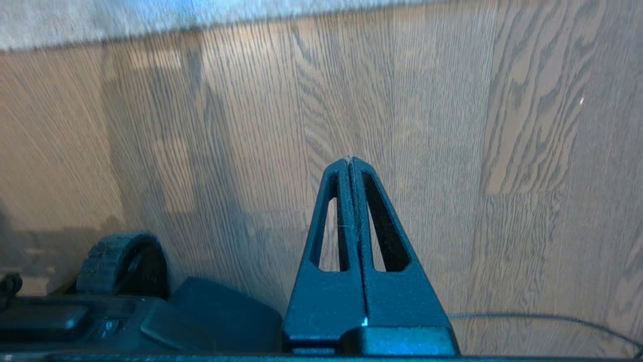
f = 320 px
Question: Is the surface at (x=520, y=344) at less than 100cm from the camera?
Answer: Yes.

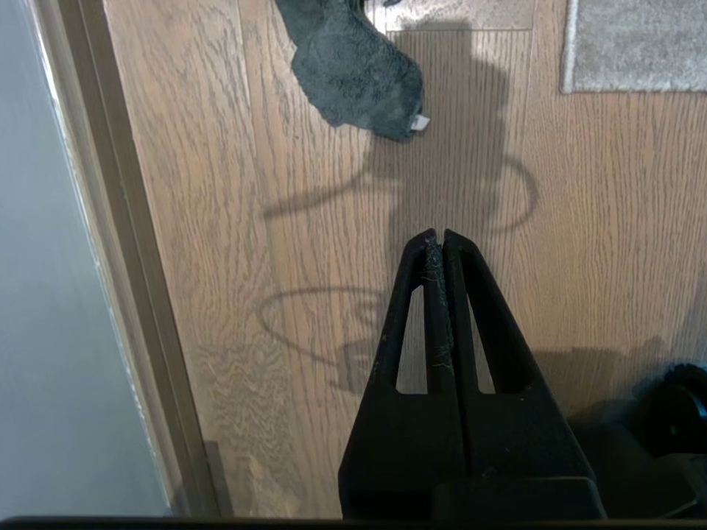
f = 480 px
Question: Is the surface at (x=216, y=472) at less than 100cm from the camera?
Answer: Yes.

